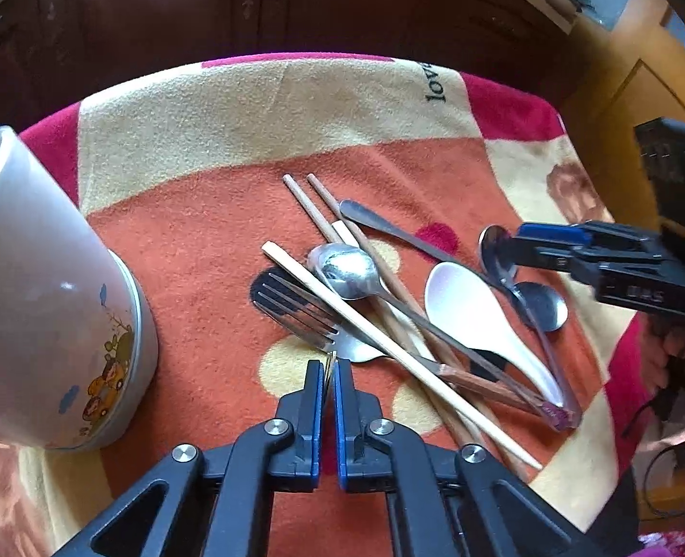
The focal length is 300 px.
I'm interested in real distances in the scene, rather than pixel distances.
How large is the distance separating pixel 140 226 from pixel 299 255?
0.324ft

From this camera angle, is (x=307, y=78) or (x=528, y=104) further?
(x=528, y=104)

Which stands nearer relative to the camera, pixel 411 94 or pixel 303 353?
pixel 303 353

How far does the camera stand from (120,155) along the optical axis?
0.455 ft

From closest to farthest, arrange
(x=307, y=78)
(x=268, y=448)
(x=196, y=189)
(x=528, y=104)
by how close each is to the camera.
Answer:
(x=268, y=448) → (x=196, y=189) → (x=307, y=78) → (x=528, y=104)

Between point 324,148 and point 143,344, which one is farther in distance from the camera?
point 324,148

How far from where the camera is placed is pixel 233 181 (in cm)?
16.8

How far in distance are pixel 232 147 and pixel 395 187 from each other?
0.371 ft

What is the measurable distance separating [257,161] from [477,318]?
168mm

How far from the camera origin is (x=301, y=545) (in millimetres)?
93

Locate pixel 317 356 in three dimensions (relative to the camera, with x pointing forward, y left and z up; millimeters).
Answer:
(139, 12, -38)

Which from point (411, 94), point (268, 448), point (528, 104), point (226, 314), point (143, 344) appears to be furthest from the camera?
point (528, 104)

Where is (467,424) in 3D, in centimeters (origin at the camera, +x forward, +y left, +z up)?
(13.1, -6.6, -7.5)

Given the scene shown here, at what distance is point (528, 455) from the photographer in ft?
0.398

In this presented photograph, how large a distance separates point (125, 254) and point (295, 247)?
0.101 metres

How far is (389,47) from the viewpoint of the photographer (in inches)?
20.47

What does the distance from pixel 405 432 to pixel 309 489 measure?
3.2 centimetres

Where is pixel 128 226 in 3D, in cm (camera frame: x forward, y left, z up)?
(14.1, 12.7, 3.3)

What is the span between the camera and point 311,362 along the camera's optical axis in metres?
0.117

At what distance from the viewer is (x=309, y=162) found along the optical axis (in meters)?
0.190

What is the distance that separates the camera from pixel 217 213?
15.9 cm

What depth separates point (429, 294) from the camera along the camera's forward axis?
0.158 metres
